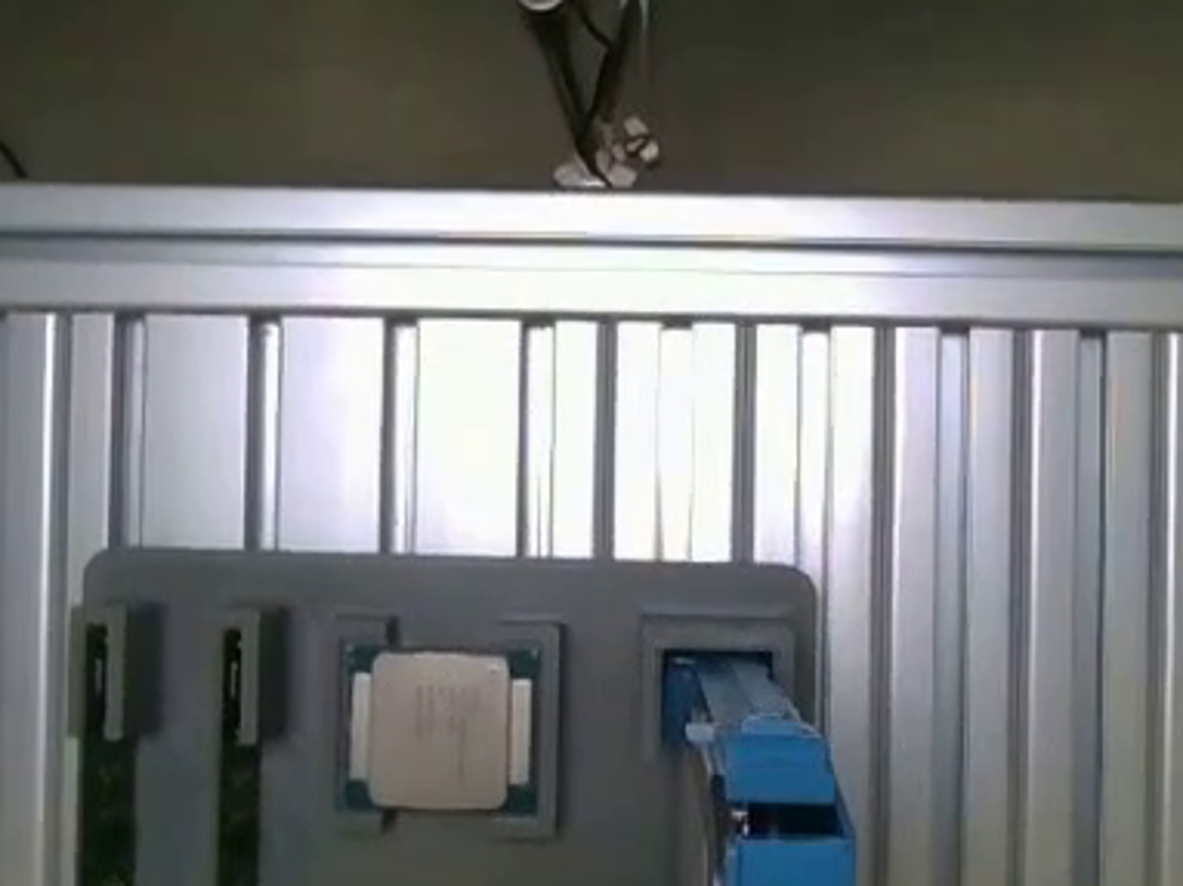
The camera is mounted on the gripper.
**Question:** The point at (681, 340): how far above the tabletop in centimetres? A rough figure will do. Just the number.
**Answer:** 0

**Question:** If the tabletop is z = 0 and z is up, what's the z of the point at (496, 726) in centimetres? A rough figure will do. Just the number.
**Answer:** 2

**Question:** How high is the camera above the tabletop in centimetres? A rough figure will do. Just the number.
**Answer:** 35

